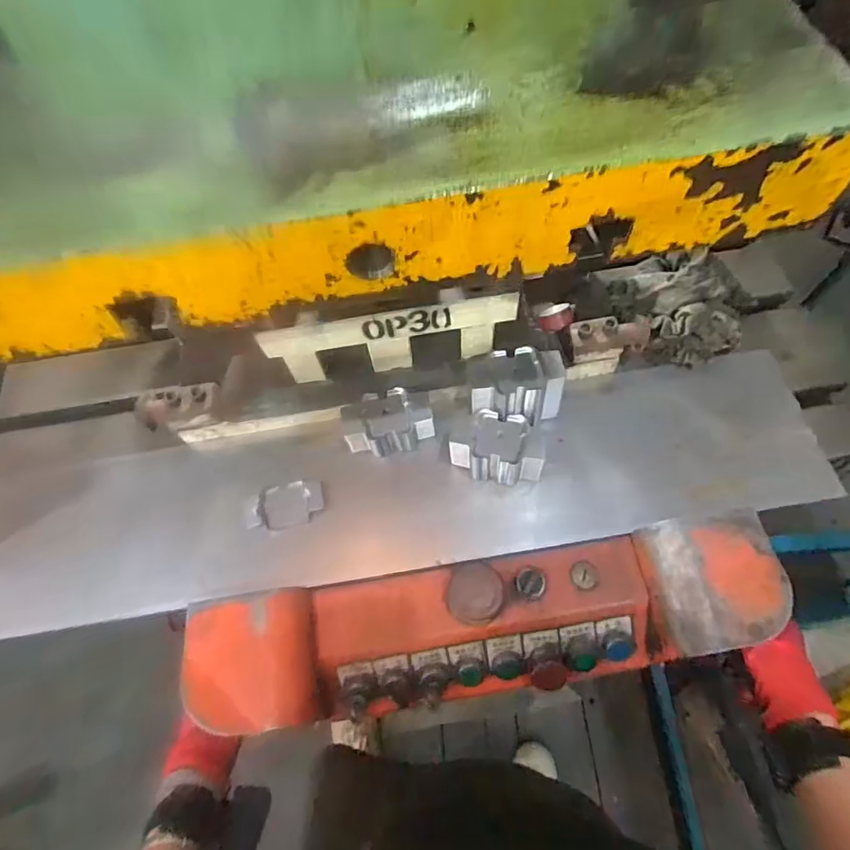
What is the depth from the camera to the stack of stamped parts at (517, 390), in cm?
61.1
